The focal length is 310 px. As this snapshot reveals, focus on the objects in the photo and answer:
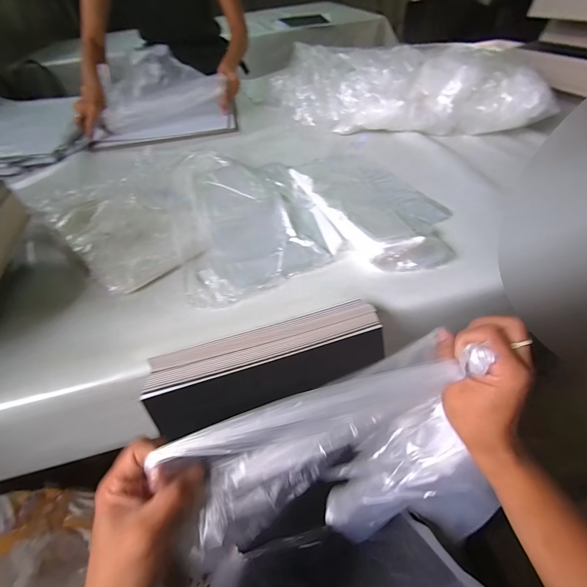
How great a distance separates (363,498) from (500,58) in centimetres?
83.3

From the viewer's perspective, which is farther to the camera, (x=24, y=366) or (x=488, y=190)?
(x=488, y=190)

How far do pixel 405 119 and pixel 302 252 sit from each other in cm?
47.6

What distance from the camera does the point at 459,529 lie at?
402 mm

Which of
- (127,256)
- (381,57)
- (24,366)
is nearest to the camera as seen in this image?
(24,366)

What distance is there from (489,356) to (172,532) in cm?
27.5

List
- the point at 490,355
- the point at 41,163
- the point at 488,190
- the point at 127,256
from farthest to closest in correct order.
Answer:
the point at 41,163
the point at 488,190
the point at 127,256
the point at 490,355

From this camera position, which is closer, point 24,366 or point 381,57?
point 24,366

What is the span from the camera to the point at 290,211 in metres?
0.534

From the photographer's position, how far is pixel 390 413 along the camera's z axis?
276mm

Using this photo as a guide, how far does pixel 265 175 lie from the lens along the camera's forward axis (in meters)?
0.615

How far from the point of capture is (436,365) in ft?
0.911

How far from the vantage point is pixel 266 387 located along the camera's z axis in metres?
0.541

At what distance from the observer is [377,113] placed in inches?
27.84

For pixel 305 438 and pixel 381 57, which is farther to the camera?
pixel 381 57

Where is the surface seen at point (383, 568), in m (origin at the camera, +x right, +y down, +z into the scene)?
(0.101, 0.308, 0.349)

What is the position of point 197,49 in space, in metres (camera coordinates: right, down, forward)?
(-0.347, -0.883, 1.125)

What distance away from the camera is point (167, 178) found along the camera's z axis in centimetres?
58.8

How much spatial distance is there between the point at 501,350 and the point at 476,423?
0.065 meters

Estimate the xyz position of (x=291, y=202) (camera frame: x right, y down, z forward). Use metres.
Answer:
(-0.003, -0.160, 0.550)

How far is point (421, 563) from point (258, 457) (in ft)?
0.811

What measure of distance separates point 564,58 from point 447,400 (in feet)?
2.843

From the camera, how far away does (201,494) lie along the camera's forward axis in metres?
0.251
